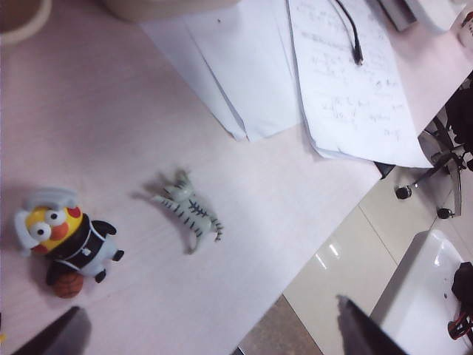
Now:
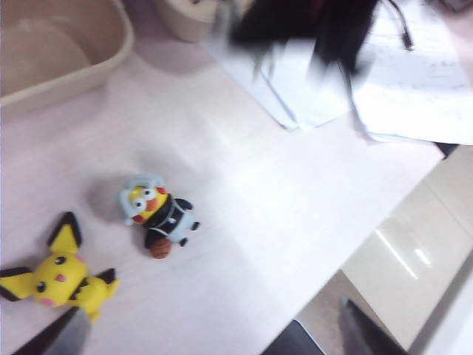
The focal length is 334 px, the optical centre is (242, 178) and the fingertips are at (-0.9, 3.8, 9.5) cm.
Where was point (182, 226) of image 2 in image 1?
[100, 258]
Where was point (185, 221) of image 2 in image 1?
[105, 251]
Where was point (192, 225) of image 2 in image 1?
[114, 254]
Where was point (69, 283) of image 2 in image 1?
out of view
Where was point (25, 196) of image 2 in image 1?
out of view
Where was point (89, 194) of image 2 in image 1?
out of view
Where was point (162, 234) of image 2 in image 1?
[71, 268]
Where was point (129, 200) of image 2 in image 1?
[28, 225]
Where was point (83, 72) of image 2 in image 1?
out of view
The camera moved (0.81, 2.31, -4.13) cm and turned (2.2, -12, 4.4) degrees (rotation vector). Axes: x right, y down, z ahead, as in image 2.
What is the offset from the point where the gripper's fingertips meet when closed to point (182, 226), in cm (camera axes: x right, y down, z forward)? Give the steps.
In image 1: (100, 258)
Lens distortion: small
With the camera's turn undone = (100, 258) rotated by (-2.2, 12, -4.4) degrees = (182, 274)
Parallax in y = 274 - 226 = 48 px
Pixels from centre = 274 - 178 = 96 px
Depth = (focal length * move down - pixels from centre * move ahead) / parallax = (334 * 2.31 - 96 * (-4.13)) / 48 = (771.54 - (-396.48)) / 48 = 1168.02 / 48 = 24.3 cm
Right of the camera = (x - centre x) * depth / focal length = (182 - 242) * 24.3 / 334 = -4.4 cm
Down from the camera = (y - centre y) * depth / focal length = (226 - 178) * 24.3 / 334 = 3.5 cm
Offset = (right, down, depth) - fingertips = (-4.4, 3.5, 24.3) - (-0.9, 3.8, 9.5) = (-3.5, -0.3, 14.8) cm
If I closed now, would that point be between the fingertips? no
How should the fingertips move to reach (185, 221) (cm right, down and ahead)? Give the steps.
In image 1: (105, 251)
Lens distortion: small
With the camera's turn undone = (105, 251) rotated by (-2.2, 12, -4.4) degrees = (186, 267)
Parallax in y = 267 - 221 = 46 px
Pixels from centre = 267 - 178 = 89 px
Depth = (focal length * move down - pixels from centre * move ahead) / parallax = (334 * 2.31 - 89 * (-4.13)) / 46 = (771.54 - (-367.57)) / 46 = 1139.11 / 46 = 24.8 cm
Right of the camera = (x - centre x) * depth / focal length = (185 - 242) * 24.8 / 334 = -4.2 cm
Down from the camera = (y - centre y) * depth / focal length = (221 - 178) * 24.8 / 334 = 3.2 cm
Offset = (right, down, depth) - fingertips = (-4.2, 3.2, 24.8) - (-0.9, 3.8, 9.5) = (-3.3, -0.6, 15.3) cm
If I closed now, would that point be between the fingertips? no
